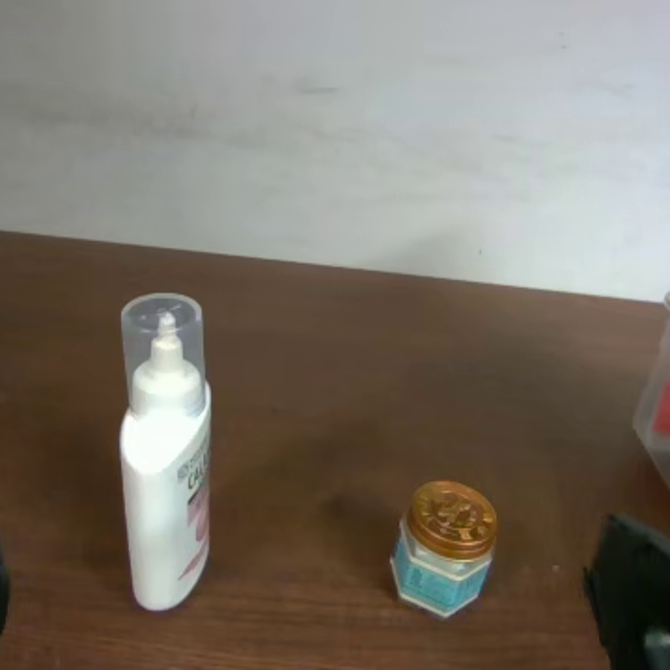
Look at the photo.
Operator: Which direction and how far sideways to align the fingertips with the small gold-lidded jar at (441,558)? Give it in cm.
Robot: Right by 6.0 cm
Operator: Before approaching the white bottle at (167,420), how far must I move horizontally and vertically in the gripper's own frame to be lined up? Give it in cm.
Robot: Left by 5.1 cm and down by 5.6 cm
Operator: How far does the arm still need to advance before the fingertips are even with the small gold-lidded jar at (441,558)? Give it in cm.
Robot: 12.3 cm
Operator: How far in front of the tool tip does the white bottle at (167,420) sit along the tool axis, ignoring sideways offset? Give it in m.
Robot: 0.118 m
